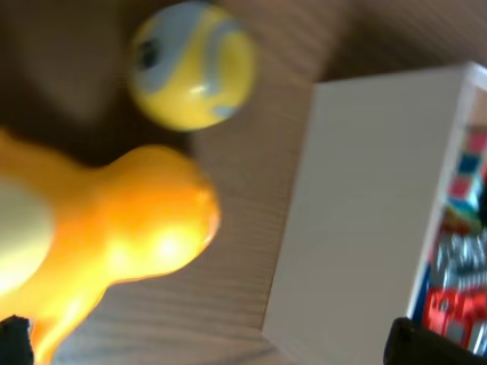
fingertips → the ball:
11.2 cm
fingertip plane to the orange toy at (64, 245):
5.0 cm
the orange toy L/R of the fingertips:
left
